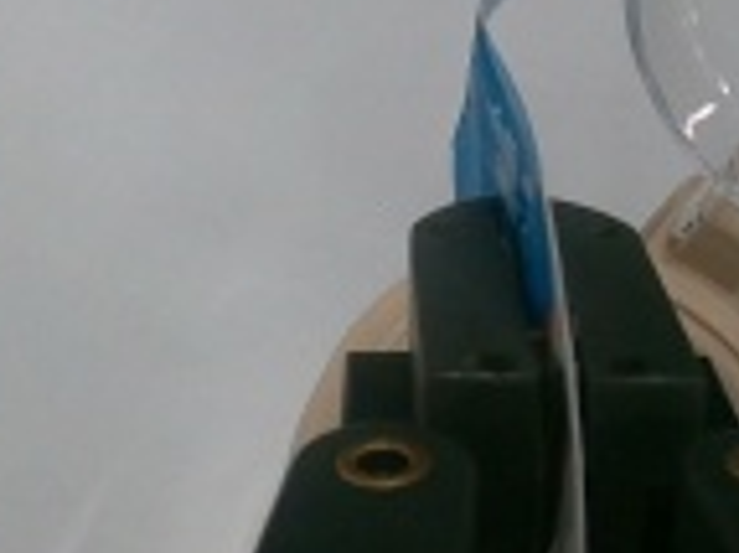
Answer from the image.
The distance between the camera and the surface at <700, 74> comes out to 6 inches.
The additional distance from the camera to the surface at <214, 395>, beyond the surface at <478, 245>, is 5 inches.
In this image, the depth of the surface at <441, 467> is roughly 3 inches.
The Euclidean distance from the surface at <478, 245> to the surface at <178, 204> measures 6 inches.
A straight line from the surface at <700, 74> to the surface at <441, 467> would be 4 inches long.
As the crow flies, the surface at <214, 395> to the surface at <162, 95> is 3 inches.
